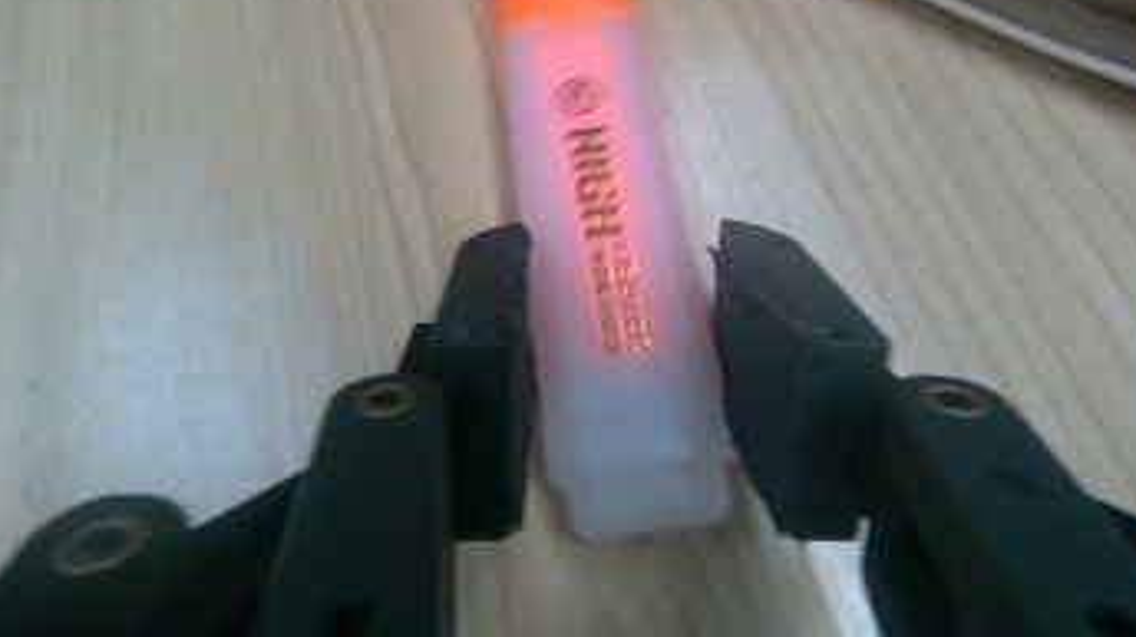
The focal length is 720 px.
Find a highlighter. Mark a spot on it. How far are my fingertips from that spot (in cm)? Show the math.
Where the fingertips would meet: pixel (617, 282), depth: about 11.2 cm
Highlighter: pixel (635, 453), depth: about 8.1 cm
Forward = object depth - fingertip depth = 8.1 - 11.2 = -3.1 cm
Right of the fingertips: about 0.0 cm
Down from the fingertips: about 1.8 cm
Total distance = sqrt(forward^2 + right^2 + down^2) = sqrt((-3.1)^2 + 0.0^2 + 1.8^2) = 3.6 cm
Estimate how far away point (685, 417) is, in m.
0.082
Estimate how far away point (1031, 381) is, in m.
0.107
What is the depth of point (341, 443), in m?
0.061
